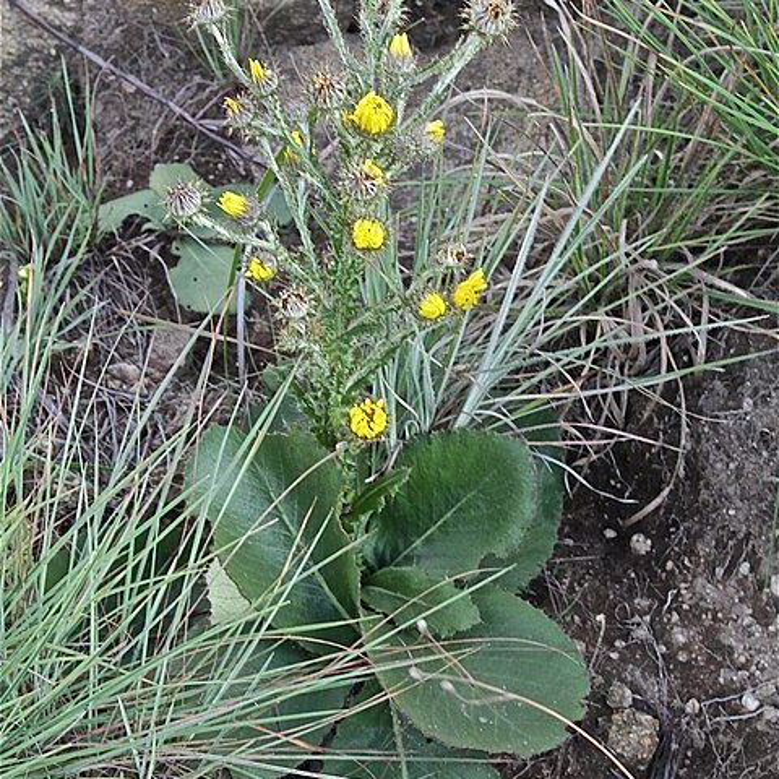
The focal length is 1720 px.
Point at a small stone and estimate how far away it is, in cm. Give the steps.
Pixel: (633, 737)
Endpoints: (625, 710), (643, 768)
Apparent size = √((643 − 625)² + (768 − 710)²) = 61 px
Physical size ≈ 4.2 cm
Depth = focal length × physical size / apparent size = 1720 × 4.2 / 61 = 118.4 cm
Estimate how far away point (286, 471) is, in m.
1.106
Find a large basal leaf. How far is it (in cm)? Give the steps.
Pixel: (279, 528)
Endpoints: (221, 427), (343, 643)
Apparent size = √((343 − 221)² + (643 − 427)²) = 248 px
Physical size ≈ 16.0 cm
Depth = focal length × physical size / apparent size = 1720 × 16.0 / 248 = 111.0 cm
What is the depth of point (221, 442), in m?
1.105
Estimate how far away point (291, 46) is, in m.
1.472
